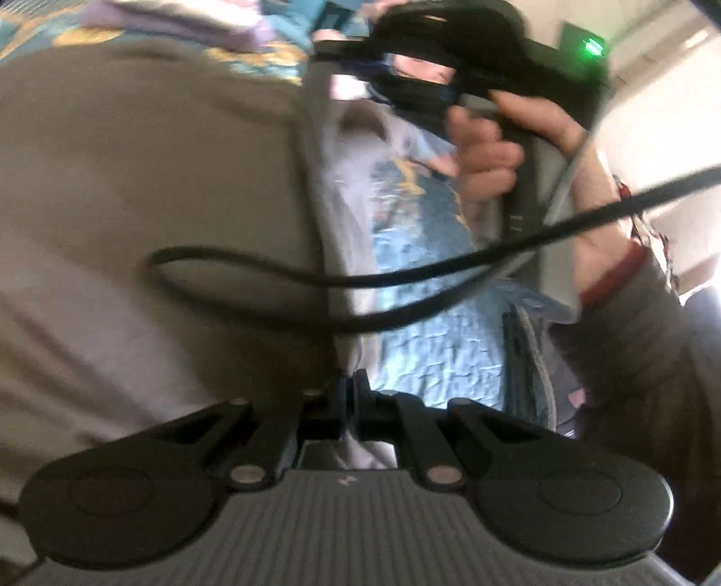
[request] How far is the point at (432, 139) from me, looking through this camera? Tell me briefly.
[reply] 42.9 cm.
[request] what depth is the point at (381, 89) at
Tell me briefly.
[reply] Around 20.9 cm.
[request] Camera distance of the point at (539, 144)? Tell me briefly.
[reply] I'd estimate 12.7 cm.
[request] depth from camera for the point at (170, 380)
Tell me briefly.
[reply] It's roughly 16.4 cm from the lens.
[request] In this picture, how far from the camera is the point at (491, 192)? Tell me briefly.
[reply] 13.0 cm, roughly.
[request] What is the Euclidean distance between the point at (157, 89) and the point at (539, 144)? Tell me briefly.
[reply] That's roughly 30.3 cm.
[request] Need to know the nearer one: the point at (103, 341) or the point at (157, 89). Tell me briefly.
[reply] Going with the point at (103, 341).
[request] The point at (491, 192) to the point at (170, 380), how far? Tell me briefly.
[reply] Close to 18.8 cm.
